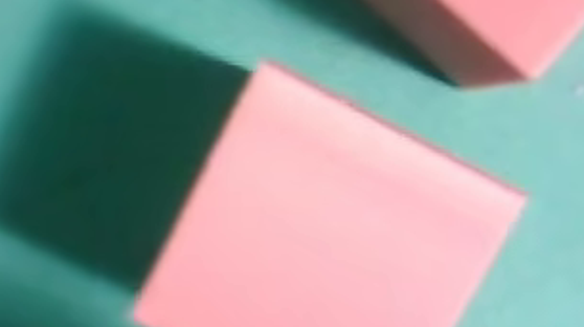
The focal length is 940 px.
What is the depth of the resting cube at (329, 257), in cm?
9.7
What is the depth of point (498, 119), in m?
0.12
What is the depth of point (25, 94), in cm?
11.9
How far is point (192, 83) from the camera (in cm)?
12.0
